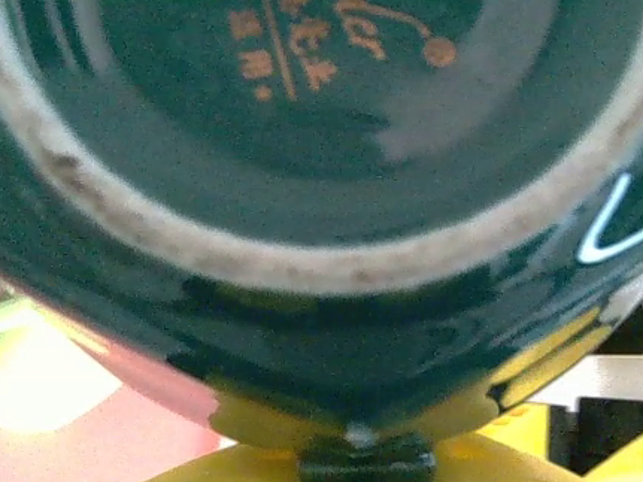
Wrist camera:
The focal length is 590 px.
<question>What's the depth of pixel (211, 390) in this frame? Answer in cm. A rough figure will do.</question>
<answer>Estimated at 6 centimeters.</answer>
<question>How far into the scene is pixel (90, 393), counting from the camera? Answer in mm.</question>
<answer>I'd estimate 363 millimeters.</answer>
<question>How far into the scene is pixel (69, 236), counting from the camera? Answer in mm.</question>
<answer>Roughly 52 millimeters from the viewpoint.</answer>
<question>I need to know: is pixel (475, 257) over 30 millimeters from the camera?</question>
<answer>Yes.</answer>
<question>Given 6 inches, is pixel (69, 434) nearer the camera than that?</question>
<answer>No.</answer>
